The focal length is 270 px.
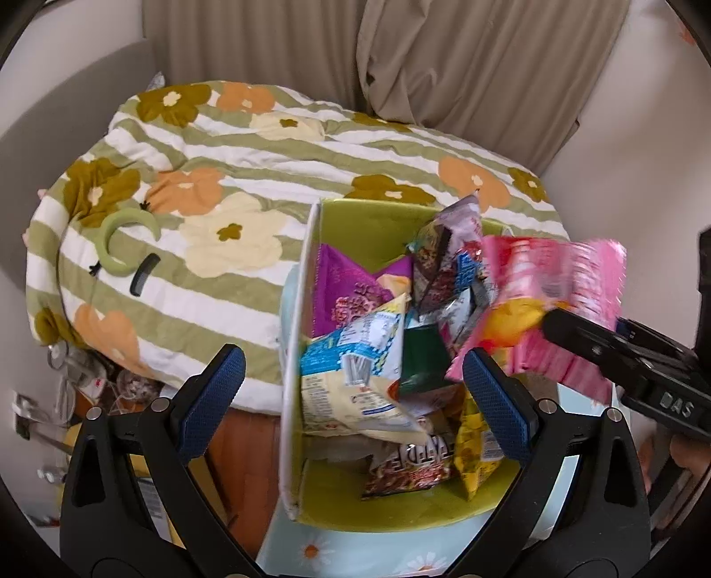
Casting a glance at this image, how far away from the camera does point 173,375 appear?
45.7 centimetres

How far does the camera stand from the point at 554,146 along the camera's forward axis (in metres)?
1.033

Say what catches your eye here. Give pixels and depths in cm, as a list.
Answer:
- lime-green box [368, 222]: 29.5 cm
- purple bag [350, 284]: 27.0 cm
- yellow packet [478, 449]: 18.6 cm
- dark green pack [422, 360]: 22.4 cm
- blue-and-white packet [360, 351]: 19.3 cm
- green-and-white striped quilt [249, 147]: 72.1 cm

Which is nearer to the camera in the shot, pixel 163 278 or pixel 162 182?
pixel 163 278

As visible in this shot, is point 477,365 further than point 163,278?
No

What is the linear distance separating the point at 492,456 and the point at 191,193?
2.697 ft

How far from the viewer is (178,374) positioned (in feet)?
1.497

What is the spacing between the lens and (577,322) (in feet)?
0.363

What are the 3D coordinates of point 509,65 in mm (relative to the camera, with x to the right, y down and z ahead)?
(696, -955, 816)

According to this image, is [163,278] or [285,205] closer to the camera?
[163,278]

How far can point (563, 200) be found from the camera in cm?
103.0

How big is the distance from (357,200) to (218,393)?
233 millimetres

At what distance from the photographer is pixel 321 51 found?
86.4 cm

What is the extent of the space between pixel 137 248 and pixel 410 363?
63.9 centimetres

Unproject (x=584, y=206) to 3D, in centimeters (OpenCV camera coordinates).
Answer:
(104.6, -31.3, 89.3)

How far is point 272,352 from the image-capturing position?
1.611 feet

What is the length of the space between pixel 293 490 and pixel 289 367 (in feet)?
0.316

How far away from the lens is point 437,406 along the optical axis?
0.235m
